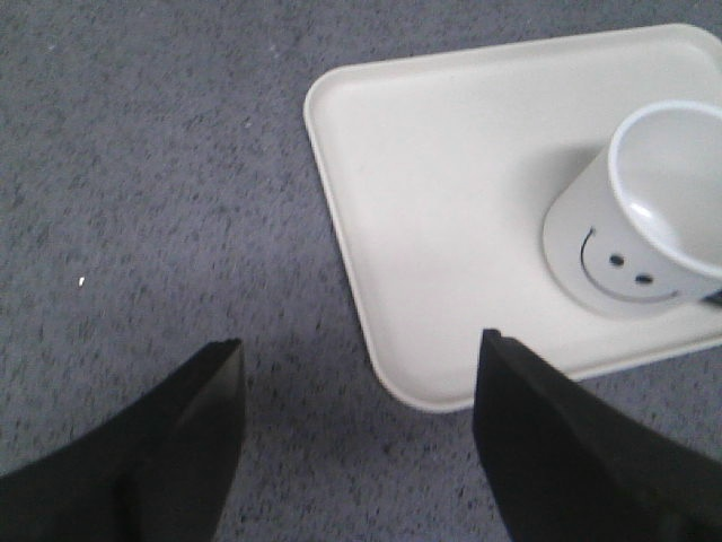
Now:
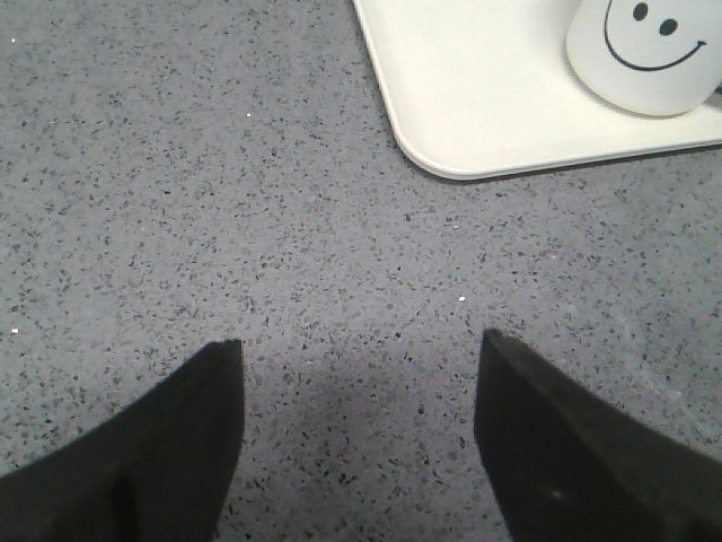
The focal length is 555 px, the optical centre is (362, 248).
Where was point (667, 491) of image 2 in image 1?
on the gripper
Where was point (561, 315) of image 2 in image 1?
out of view
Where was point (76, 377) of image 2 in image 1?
out of view
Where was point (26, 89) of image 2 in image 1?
out of view
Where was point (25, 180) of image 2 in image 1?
out of view
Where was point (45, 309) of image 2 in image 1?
out of view
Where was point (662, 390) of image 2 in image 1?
out of view
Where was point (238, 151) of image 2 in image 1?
hidden
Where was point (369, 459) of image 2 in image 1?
out of view
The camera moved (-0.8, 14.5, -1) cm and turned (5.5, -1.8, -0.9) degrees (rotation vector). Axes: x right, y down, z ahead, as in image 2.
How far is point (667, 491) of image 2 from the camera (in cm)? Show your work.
In image 1: it moves with the camera, so can't triangulate
Depth: about 6.0 cm
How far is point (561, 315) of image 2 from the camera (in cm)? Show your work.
In image 1: out of view, so can't triangulate
Depth: about 25.5 cm
